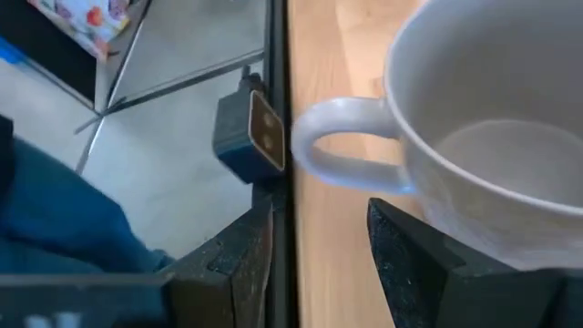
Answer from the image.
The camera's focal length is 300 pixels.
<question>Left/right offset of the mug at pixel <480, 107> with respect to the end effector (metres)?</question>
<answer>right: 0.087 m</answer>
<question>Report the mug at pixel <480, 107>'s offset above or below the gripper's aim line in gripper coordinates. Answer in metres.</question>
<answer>up: 0.029 m</answer>
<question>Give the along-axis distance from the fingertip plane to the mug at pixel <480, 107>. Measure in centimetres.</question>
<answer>5.8 cm</answer>
